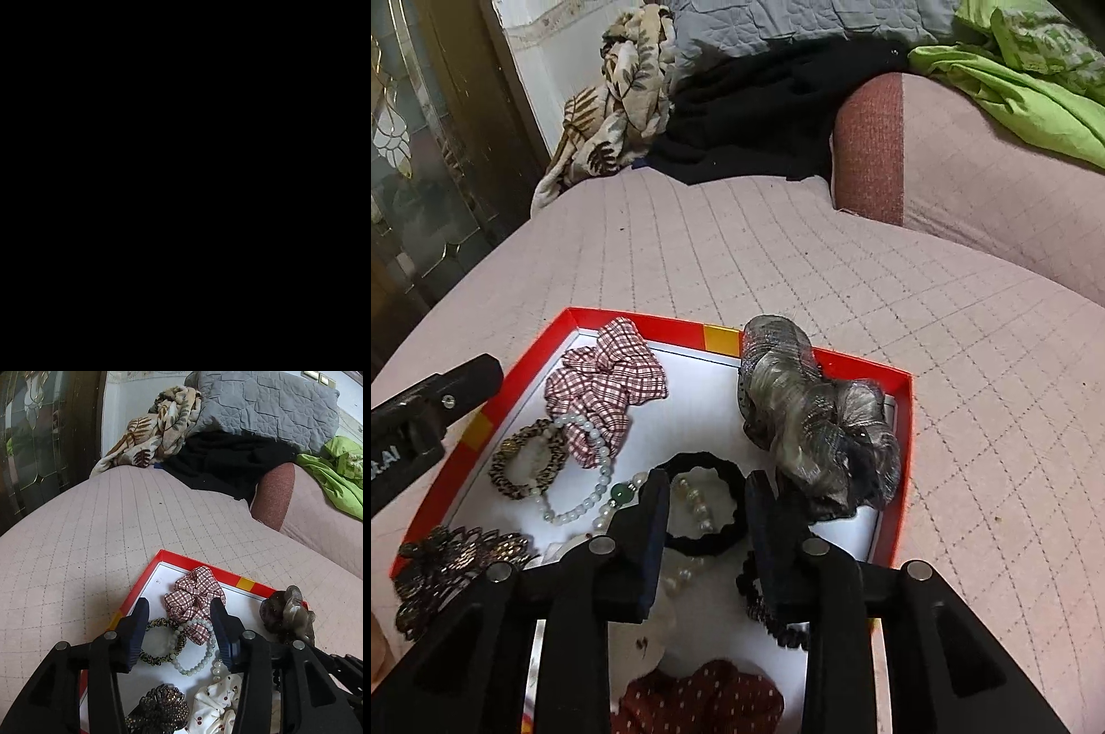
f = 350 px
distance camera the surface at [737, 299]
(A) 627 mm (B) 1342 mm (C) 293 mm
C
Please report the distance between the lens and the surface at [930, 230].
(A) 176 mm (B) 38 mm (C) 379 mm (D) 82 mm
C
I'm trying to tell which is farther from the camera, the surface at [836, 265] or the red-rimmed tray at pixel [904, 452].
(A) the surface at [836, 265] (B) the red-rimmed tray at pixel [904, 452]
A
Can you tell how far the surface at [410, 325] is from the camera?
(A) 584 mm (B) 274 mm (C) 128 mm
A
Say which is more distant from the camera: the surface at [631, 489] or the surface at [711, 569].
(A) the surface at [711, 569] (B) the surface at [631, 489]
B
